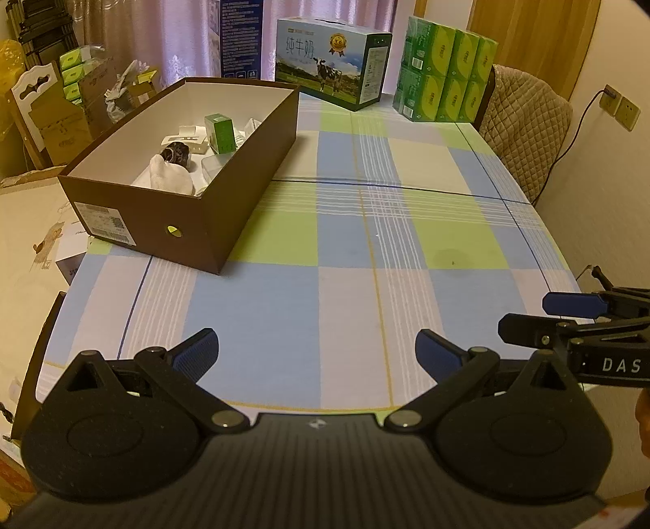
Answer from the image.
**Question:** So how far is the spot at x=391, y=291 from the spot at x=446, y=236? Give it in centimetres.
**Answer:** 15

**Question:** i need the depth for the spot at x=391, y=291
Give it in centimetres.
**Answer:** 36

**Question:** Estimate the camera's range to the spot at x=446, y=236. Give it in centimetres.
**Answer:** 43

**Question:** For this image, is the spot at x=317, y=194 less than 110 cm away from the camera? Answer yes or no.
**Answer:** Yes

